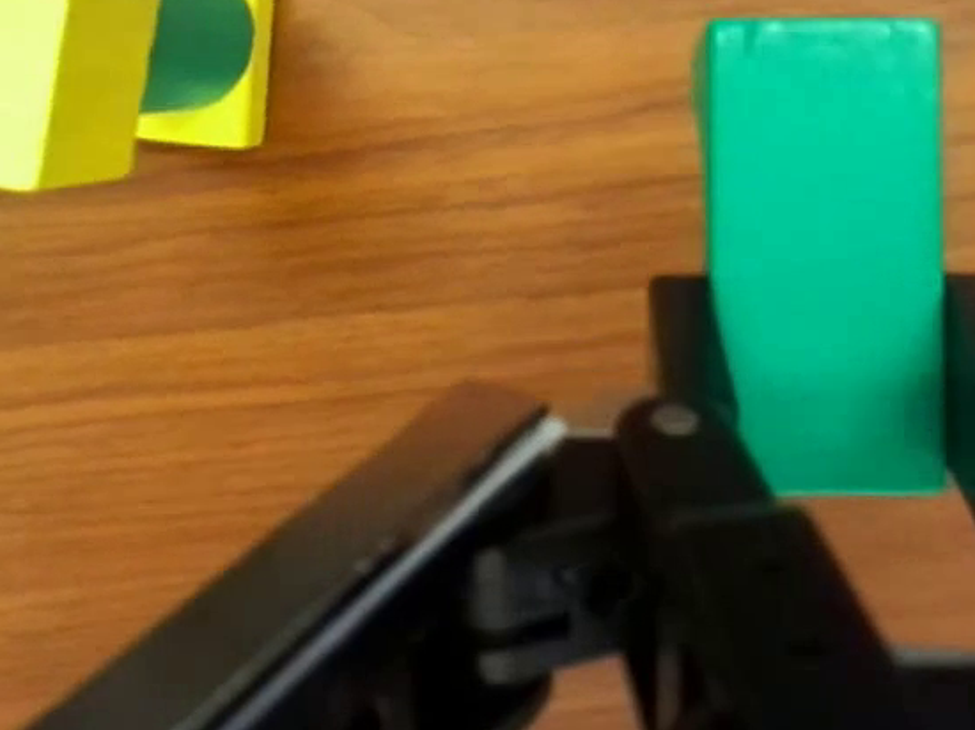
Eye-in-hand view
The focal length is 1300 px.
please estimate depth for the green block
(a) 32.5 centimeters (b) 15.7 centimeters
b
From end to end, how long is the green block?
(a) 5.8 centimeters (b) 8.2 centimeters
a
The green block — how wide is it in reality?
2.9 centimeters
